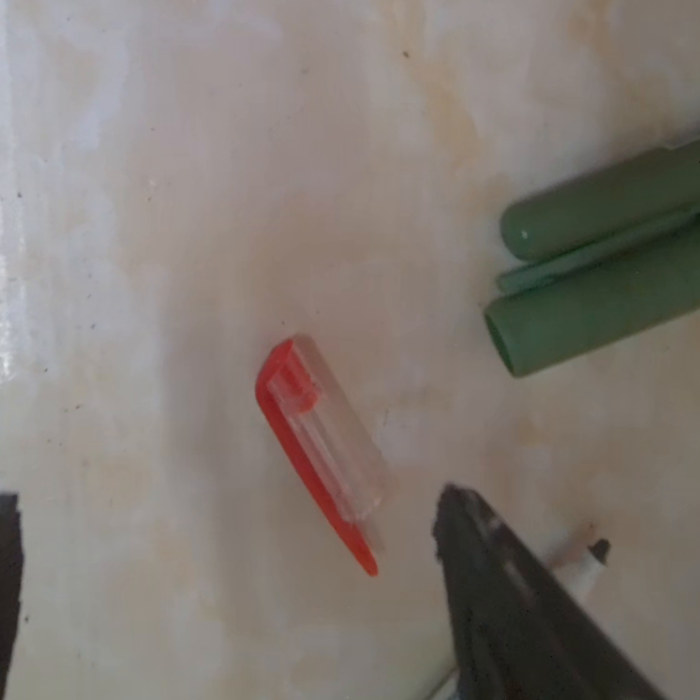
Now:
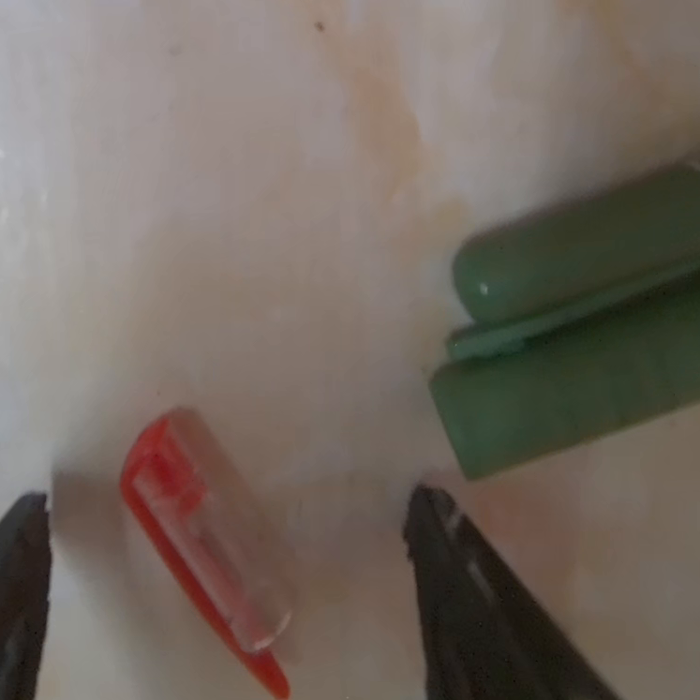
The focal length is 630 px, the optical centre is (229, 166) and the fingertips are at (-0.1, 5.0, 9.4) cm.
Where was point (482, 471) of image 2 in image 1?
[525, 371]
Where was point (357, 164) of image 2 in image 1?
[431, 150]
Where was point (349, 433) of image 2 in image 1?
[422, 354]
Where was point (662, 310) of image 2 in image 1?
[650, 251]
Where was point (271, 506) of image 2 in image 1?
[364, 413]
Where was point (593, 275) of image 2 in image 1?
[600, 224]
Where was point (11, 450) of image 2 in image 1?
[170, 369]
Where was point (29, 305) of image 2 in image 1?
[192, 256]
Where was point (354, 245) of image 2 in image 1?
[428, 209]
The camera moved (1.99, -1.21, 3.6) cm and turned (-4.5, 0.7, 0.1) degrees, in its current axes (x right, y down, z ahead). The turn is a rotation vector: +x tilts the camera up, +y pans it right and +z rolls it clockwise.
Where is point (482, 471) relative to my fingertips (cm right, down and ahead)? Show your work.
In image 1: (525, 371)
Lens distortion: small
Corrected for the turn = (525, 371) rotated by (4.5, -0.7, -0.1) degrees = (510, 316)
Disparity in y = 316 - 471 = -155 px
Pixels from centre = 316 - 166 = 150 px
Depth = (focal length * move down - pixels from centre * move ahead) / disparity = (630 * (-1.21) - 150 * 3.6) / (-155) = (-762.3 - 540) / (-155) = -1302.3 / (-155) = 8.4 cm
Right of the camera: about 3.4 cm
Down from the camera: about 3.8 cm
Offset = (right, down, depth) - fingertips = (3.4, 3.8, 8.4) - (-0.1, 5.0, 9.4) = (3.5, -1.2, -1.0) cm
Is that point where the fingertips would close? maybe
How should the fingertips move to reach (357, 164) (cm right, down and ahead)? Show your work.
In image 1: (431, 150)
Lens distortion: small
Corrected for the turn = (431, 150) rotated by (4.5, -0.7, -0.1) degrees = (423, 100)
Disparity in x = 423 - 357 = 66 px
Pixels from centre = 423 - 229 = 194 px
Depth = (focal length * move right - pixels from centre * move ahead) / disparity = (630 * 1.99 - 194 * 3.6) / 66 = (1253.7 - 698.4) / 66 = 555.3 / 66 = 8.4 cm
Right of the camera = (x - centre x) * depth / focal length = (357 - 229) * 8.4 / 630 = 1.7 cm
Down from the camera = (y - centre y) * depth / focal length = (164 - 166) * 8.4 / 630 = 0.0 cm
Offset = (right, down, depth) - fingertips = (1.7, 0.0, 8.4) - (-0.1, 5.0, 9.4) = (1.8, -5.0, -1.0) cm
Is that point where the fingertips would close? no
